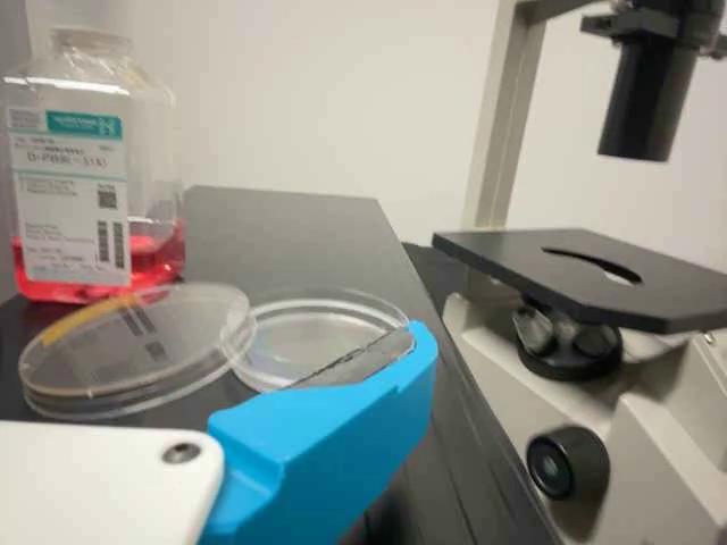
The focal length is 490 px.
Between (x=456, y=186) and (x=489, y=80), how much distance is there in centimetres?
67.0

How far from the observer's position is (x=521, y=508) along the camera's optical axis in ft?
0.532

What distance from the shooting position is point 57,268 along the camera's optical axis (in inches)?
10.66

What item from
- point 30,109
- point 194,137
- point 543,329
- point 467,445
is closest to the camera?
point 467,445

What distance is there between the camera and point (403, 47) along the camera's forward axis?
1006mm

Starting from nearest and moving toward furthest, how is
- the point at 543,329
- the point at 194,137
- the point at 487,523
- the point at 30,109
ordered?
the point at 487,523 → the point at 30,109 → the point at 543,329 → the point at 194,137

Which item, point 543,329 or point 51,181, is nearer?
point 51,181

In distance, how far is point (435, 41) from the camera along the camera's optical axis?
3.302 feet

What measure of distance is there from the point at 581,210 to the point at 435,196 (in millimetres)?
319

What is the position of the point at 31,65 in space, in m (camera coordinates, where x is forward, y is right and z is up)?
(0.252, -0.168, 0.104)

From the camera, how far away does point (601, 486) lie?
311 mm

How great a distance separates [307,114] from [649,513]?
36.40 inches

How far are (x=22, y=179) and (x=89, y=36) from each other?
80 mm

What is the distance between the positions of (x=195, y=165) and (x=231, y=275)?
2.589 feet

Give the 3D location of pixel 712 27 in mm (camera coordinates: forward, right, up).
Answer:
(299, 209, 146)

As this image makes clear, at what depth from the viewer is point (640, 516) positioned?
11.56 inches

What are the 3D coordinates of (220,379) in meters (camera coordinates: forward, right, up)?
(0.218, -0.063, -0.048)

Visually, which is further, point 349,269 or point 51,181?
point 349,269

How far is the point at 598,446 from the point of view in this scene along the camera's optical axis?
314 millimetres

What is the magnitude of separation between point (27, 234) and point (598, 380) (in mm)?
374

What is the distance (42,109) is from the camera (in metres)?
0.245

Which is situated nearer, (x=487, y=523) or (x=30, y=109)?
(x=487, y=523)

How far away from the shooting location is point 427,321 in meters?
0.300
